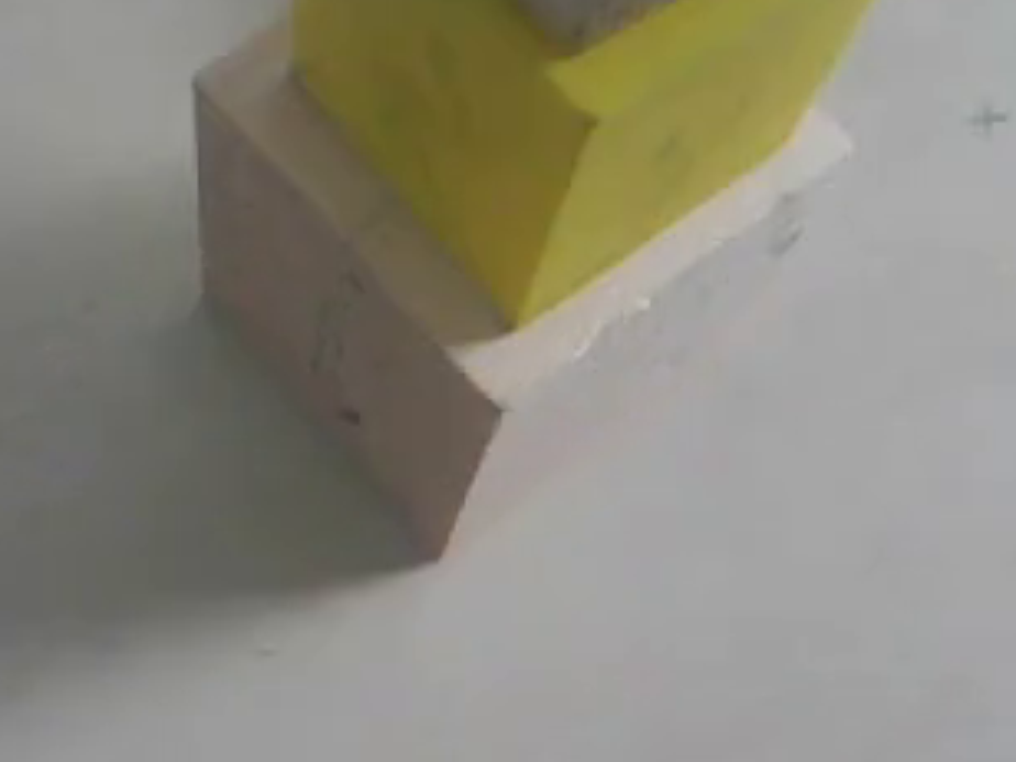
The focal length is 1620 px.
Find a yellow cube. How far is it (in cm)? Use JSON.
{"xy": [545, 163], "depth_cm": 21.6}
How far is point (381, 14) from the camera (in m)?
0.23
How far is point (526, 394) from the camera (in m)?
0.25
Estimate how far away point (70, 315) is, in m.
0.34
